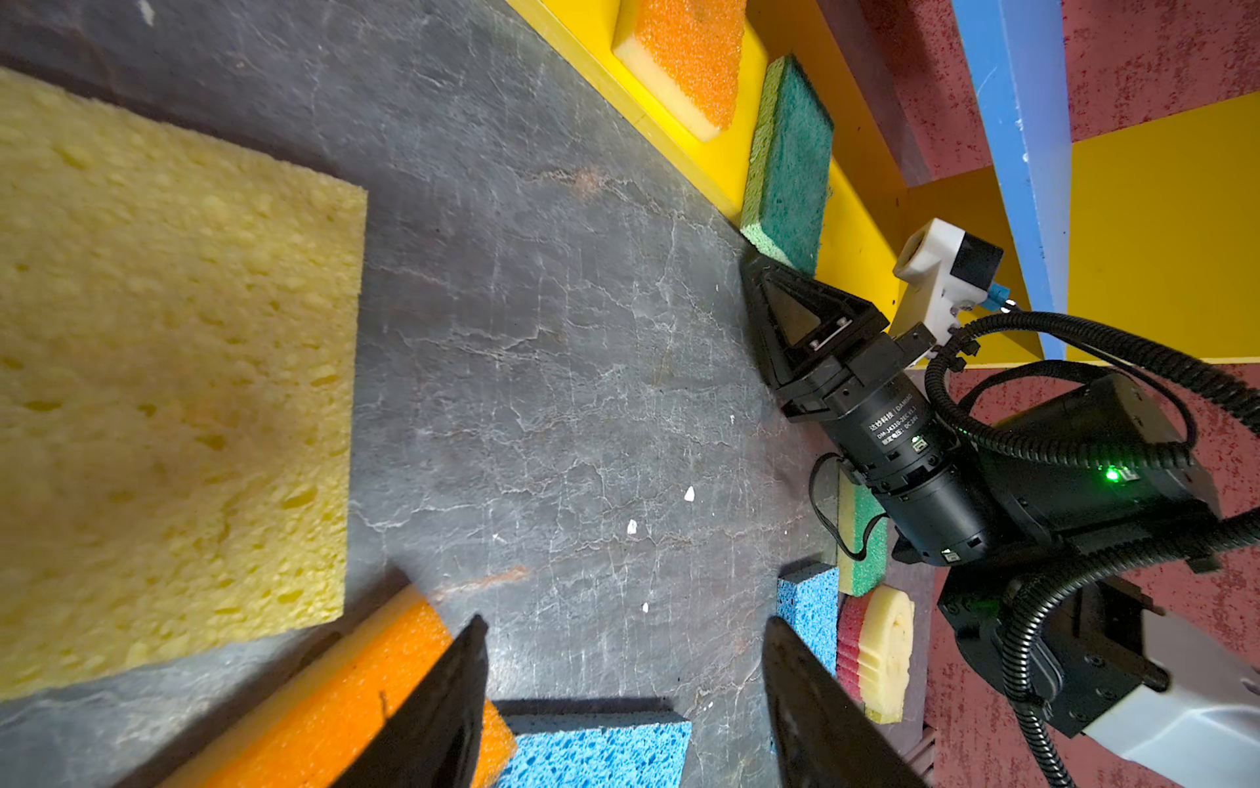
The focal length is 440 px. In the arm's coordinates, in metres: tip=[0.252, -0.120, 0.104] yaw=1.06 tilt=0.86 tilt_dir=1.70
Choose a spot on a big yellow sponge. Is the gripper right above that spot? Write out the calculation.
Big yellow sponge: at (171, 382)
Going straight down, the gripper lands at: (441, 540)
Offset right in the picture ≈ -0.071 m
Offset up in the picture ≈ 0.052 m
Picture right, in the arm's axes = (cos(yaw), sin(yaw)) = (cos(1.06), sin(1.06)) = (0.489, 0.872)
Picture up, in the arm's axes = (-sin(yaw), cos(yaw)) = (-0.872, 0.489)
Move = offset right × picture right + offset up × picture up = -0.071 × (0.489, 0.872) + 0.052 × (-0.872, 0.489) = (-0.080, -0.036) m
New position = tip + move = (0.252, -0.120) + (-0.080, -0.036) = (0.172, -0.156) m
Length of the move = √((-0.080)² + (-0.036)²) = 0.088 m
Lined up (within 0.02 m)? 0.088 ≥ 0.02, so no
